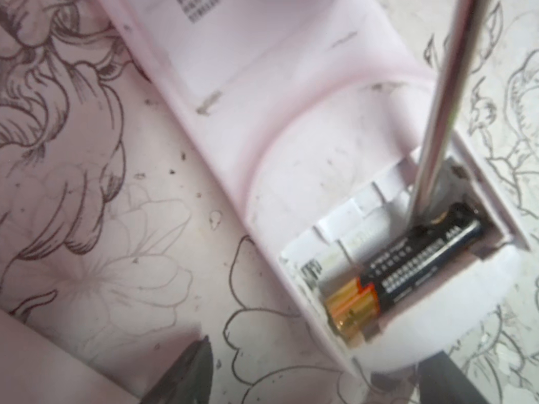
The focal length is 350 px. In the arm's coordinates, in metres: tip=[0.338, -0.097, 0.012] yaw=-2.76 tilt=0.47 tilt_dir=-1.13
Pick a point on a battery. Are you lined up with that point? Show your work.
Battery: at (409, 266)
Going straight down, the gripper lands at: (310, 356)
Gap right in the image: about 0.025 m
Gap up in the image: about 0.028 m
Image right, in the arm's axes = (cos(yaw), sin(yaw)) = (cos(-2.76), sin(-2.76)) = (-0.928, -0.372)
Image up, in the arm's axes = (-sin(yaw), cos(yaw)) = (0.372, -0.928)
Move = gap right * image right + gap up * image up = 0.025 * (-0.928, -0.372) + 0.028 * (0.372, -0.928) = (-0.013, -0.035) m
Goal = tip + move = (0.338, -0.097) + (-0.013, -0.035) = (0.325, -0.132) m
Length of the move = sqrt((-0.013)^2 + (-0.035)^2) = 0.037 m
Lined up (within 0.02 m)? 0.037 >= 0.02, so no
